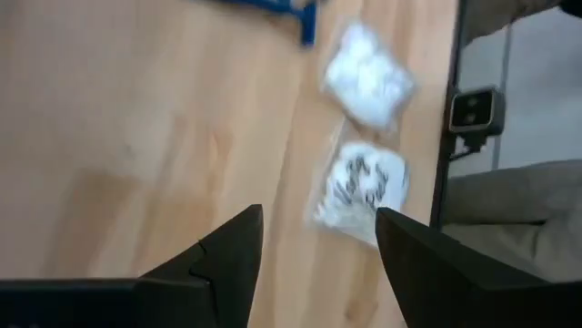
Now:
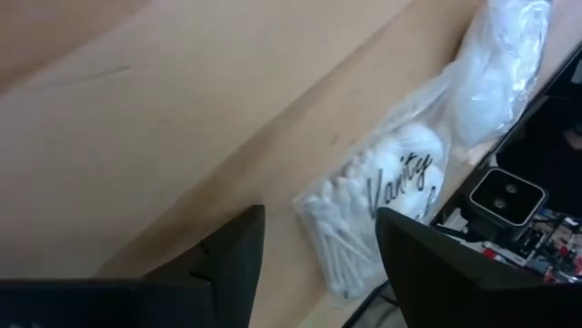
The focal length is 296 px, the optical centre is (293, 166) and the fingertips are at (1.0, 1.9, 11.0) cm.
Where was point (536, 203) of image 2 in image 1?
[492, 100]
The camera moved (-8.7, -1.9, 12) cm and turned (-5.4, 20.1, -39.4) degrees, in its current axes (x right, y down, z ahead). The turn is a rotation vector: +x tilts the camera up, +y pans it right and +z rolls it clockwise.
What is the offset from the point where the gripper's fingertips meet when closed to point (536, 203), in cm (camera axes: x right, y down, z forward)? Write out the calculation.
In image 1: (492, 100)
Lens distortion: small
Without the rotation = (492, 100) rotated by (5.4, -20.1, 39.4) degrees = (378, 175)
Shift in x = 378 - 536 = -158 px
Pixels from centre = 378 - 293 = 85 px
Depth = (focal length * move right - pixels from centre * move ahead) / shift = (296 * (-8.7) - 85 * 12) / (-158) = (-2575.2 - 1020) / (-158) = -3595.2 / (-158) = 22.8 cm
Right of the camera: about 19.1 cm
Down from the camera: about 2.9 cm
From the fingertips = (right, down, depth) - fingertips = (19.1, 2.9, 22.8) - (1.0, 1.9, 11.0) = (18.1, 1.0, 11.8) cm
Would closing now pinch that exact spot? no
